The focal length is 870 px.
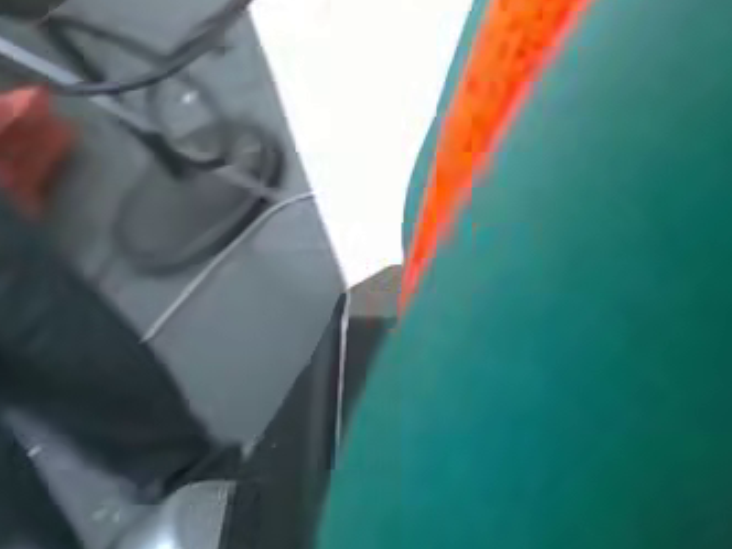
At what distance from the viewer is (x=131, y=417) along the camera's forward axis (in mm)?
867

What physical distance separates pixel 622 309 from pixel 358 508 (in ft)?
0.069

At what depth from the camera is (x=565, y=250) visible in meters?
0.046

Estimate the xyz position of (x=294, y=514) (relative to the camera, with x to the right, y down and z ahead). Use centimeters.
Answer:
(-0.6, 1.9, 6.8)

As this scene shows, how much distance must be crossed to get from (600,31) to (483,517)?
0.090ft

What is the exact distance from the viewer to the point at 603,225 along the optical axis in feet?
0.148

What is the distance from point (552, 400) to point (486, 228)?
0.033ft

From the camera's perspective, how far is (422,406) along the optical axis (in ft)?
0.167

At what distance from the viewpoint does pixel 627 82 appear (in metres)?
0.044

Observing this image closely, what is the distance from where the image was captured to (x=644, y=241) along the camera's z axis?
44 mm

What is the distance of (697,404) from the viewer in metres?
0.046

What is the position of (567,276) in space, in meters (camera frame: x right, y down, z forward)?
(0.011, 0.000, 0.046)

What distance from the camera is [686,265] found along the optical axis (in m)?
0.044

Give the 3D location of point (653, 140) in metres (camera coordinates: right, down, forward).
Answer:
(0.015, -0.007, 0.043)

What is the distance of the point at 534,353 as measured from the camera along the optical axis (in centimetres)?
4.7
